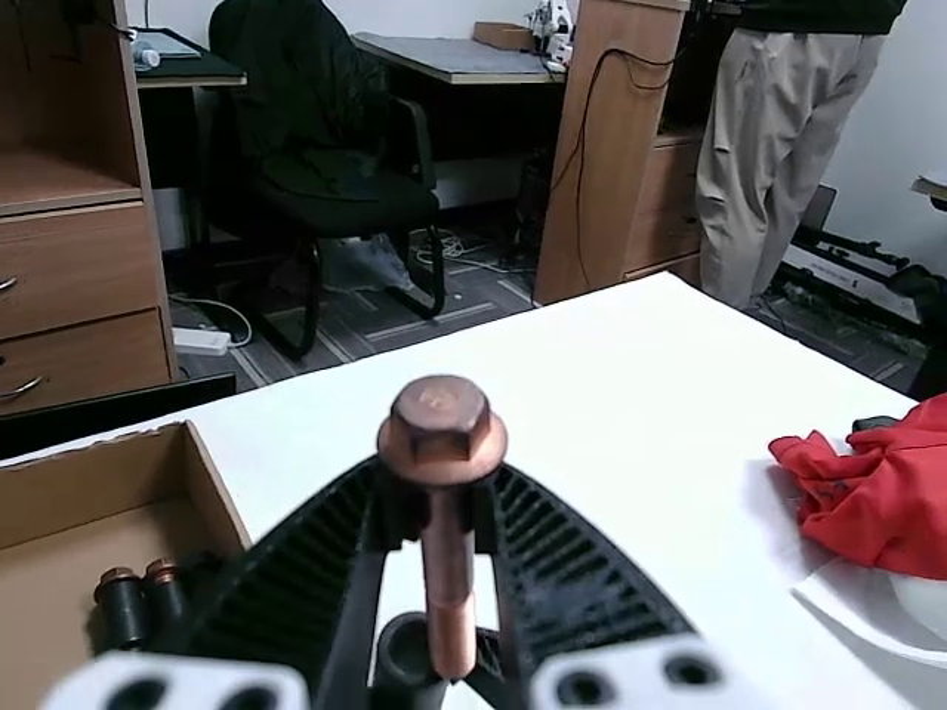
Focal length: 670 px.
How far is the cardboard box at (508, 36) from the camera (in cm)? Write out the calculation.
Real span ≈ 20.7 cm
Edges: (474, 36), (531, 36)
Apparent span = 531 - 474 = 57 px
Distance = focal length × real span / apparent span = 670 × 20.7 / 57 = 243.3 cm
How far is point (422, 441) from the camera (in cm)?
11.6
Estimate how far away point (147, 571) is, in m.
0.340
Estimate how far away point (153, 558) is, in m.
0.367
